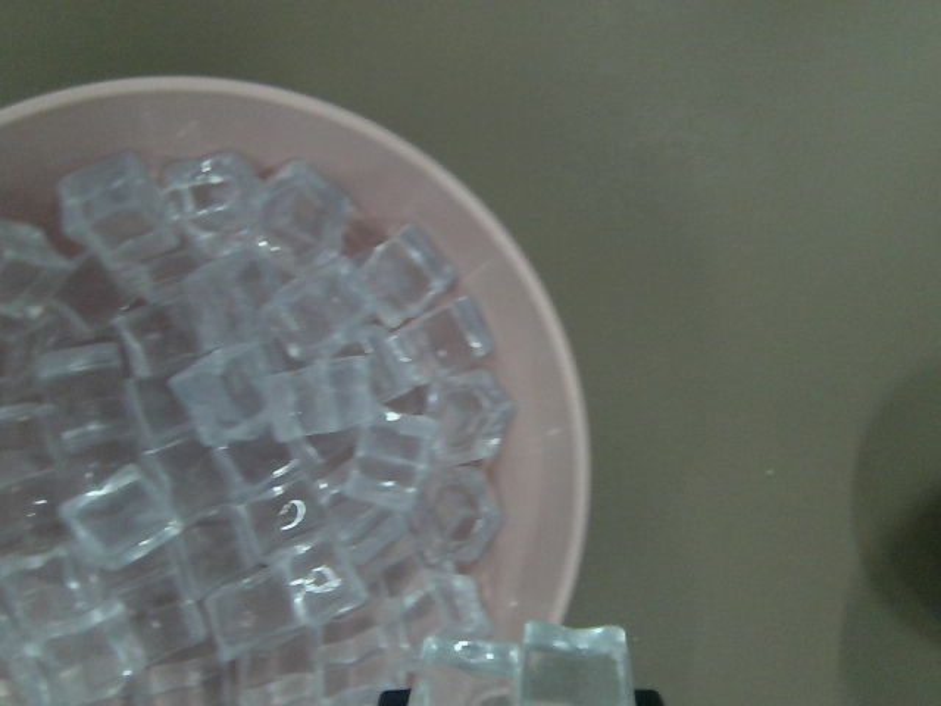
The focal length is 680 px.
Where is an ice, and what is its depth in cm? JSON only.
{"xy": [112, 205], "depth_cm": 19.0}
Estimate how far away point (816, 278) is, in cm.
31.7
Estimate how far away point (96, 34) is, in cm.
25.6
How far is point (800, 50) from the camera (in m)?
0.321
